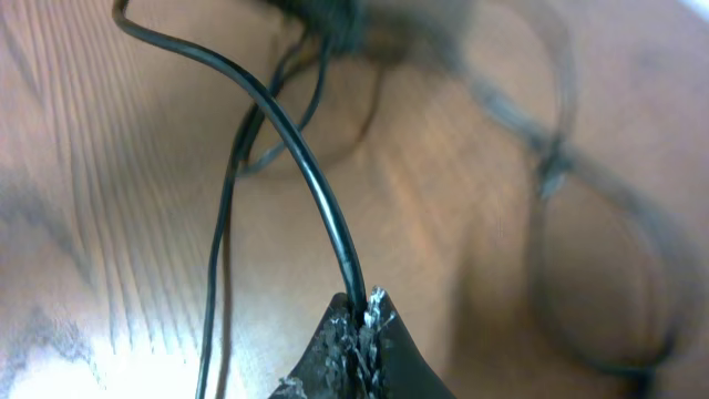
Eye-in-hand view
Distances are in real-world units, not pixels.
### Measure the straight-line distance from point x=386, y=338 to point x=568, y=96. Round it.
They're about 29 cm apart.

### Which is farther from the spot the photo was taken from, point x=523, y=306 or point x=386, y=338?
I'd go with point x=523, y=306.

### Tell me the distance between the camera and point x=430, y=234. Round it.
Close to 23 cm.

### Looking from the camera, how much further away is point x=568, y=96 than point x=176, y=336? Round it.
I'd say 7 cm.

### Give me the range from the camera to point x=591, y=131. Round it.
Point x=591, y=131 sits about 27 cm away.

